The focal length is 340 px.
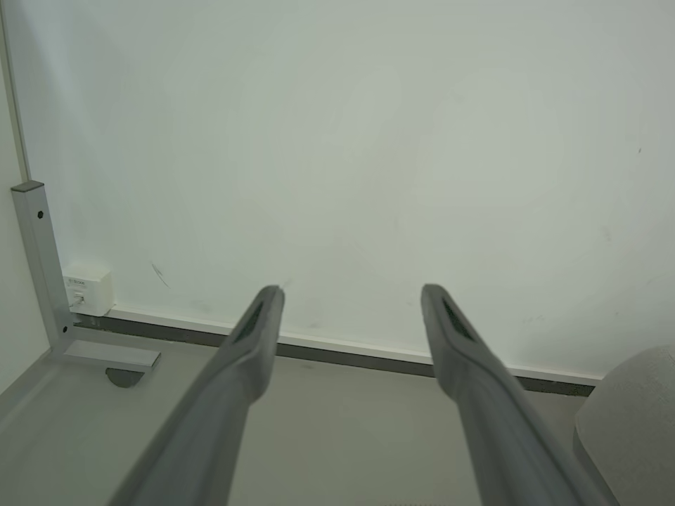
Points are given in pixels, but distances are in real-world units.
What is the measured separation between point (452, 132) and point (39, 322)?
2.543ft

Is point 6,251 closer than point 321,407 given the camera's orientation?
Yes

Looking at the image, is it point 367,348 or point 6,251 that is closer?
point 6,251

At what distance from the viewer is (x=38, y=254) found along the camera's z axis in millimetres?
524

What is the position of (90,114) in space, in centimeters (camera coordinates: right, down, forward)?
(-42.2, -23.8, 58.7)

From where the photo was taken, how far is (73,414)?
579mm

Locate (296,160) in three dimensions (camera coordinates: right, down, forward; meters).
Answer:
(-0.072, -0.163, 0.616)

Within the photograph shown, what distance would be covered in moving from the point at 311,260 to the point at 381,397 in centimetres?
34.1

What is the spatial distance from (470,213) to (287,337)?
18.39 inches

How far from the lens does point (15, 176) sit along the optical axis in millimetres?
484

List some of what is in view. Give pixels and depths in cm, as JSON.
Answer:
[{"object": "grey seat", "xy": [660, 421], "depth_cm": 45.7}]

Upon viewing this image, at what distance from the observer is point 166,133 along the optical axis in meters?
0.599

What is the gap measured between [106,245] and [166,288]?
14.3 cm

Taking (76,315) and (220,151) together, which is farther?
(76,315)

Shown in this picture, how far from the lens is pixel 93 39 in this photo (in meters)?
0.542

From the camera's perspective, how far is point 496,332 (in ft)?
2.511

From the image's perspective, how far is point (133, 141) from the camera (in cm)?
60.5

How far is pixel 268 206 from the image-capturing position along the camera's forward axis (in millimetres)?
650
